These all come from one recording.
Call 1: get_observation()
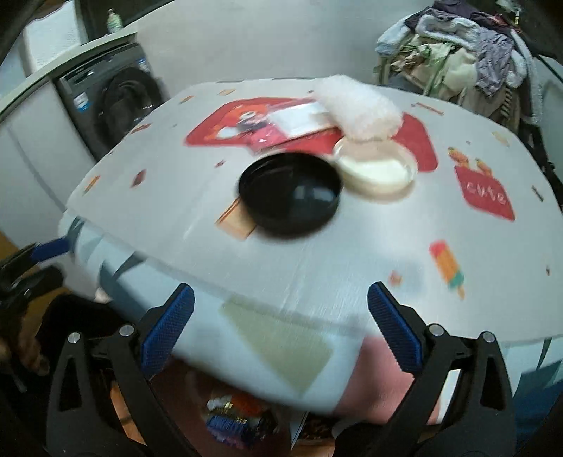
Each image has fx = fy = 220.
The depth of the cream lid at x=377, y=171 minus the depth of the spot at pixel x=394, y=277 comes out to 3 in.
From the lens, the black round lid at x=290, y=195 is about 8 in away.
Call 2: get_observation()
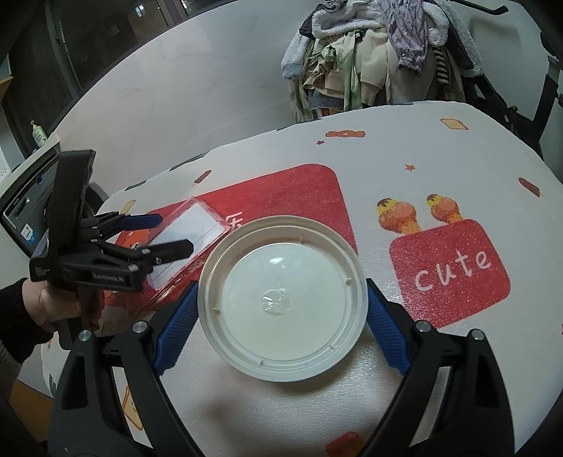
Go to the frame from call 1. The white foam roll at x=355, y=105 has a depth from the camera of 8 in.
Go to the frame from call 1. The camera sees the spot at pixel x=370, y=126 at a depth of 8 in.
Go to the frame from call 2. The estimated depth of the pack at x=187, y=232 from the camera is 9 in.
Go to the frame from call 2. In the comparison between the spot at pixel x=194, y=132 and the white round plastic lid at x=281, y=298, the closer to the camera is the white round plastic lid at x=281, y=298.
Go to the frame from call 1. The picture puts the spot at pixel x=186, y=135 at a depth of 13 in.
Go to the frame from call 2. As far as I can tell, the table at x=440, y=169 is 7 in from the camera.
